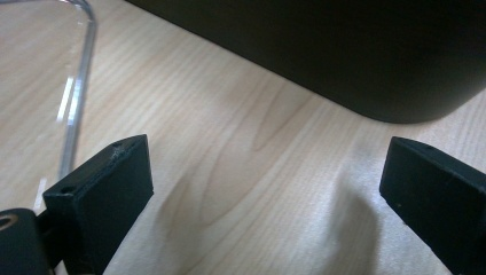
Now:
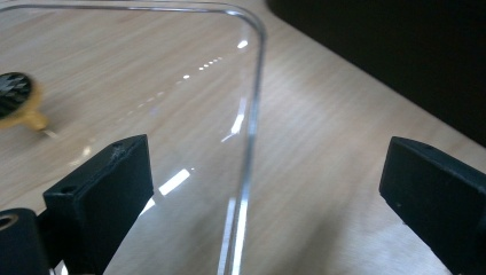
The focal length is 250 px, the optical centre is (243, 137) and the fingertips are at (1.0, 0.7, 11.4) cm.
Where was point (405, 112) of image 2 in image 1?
[251, 78]
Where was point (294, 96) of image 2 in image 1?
[128, 84]
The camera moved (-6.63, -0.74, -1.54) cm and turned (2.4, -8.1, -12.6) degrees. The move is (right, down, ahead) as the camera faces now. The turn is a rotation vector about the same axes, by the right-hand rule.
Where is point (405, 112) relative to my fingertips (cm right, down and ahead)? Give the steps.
In image 1: (251, 78)
Lens distortion: small
With the camera's turn undone = (251, 78) rotated by (-2.4, 8.1, 12.6) degrees = (298, 95)
Parallax in x = 298 - 405 = -107 px
Pixels from centre = 298 - 243 = 55 px
Depth = (focal length * move right - pixels from centre * move ahead) / parallax = (250 * (-6.63) - 55 * (-1.54)) / (-107) = (-1657.5 - (-84.7)) / (-107) = -1572.8 / (-107) = 14.7 cm
Right of the camera = (x - centre x) * depth / focal length = (405 - 243) * 14.7 / 250 = 9.5 cm
Down from the camera = (y - centre y) * depth / focal length = (112 - 137) * 14.7 / 250 = -1.5 cm
From the fingertips = (right, down, depth) - fingertips = (9.5, -1.5, 14.7) - (1.0, 0.7, 11.4) = (8.5, -2.2, 3.3) cm
Between the fingers? no
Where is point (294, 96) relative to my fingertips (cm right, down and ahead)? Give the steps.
In image 1: (128, 84)
Lens distortion: small
With the camera's turn undone = (128, 84) rotated by (-2.4, 8.1, 12.6) degrees = (181, 78)
Parallax in x = 181 - 294 = -113 px
Pixels from centre = 181 - 243 = -62 px
Depth = (focal length * move right - pixels from centre * move ahead) / parallax = (250 * (-6.63) - (-62) * (-1.54)) / (-113) = (-1657.5 - 95.48) / (-113) = -1752.98 / (-113) = 15.5 cm
Right of the camera = (x - centre x) * depth / focal length = (294 - 243) * 15.5 / 250 = 3.2 cm
Down from the camera = (y - centre y) * depth / focal length = (96 - 137) * 15.5 / 250 = -2.5 cm
From the fingertips = (right, down, depth) - fingertips = (3.2, -2.5, 15.5) - (1.0, 0.7, 11.4) = (2.2, -3.2, 4.1) cm
Between the fingers? no
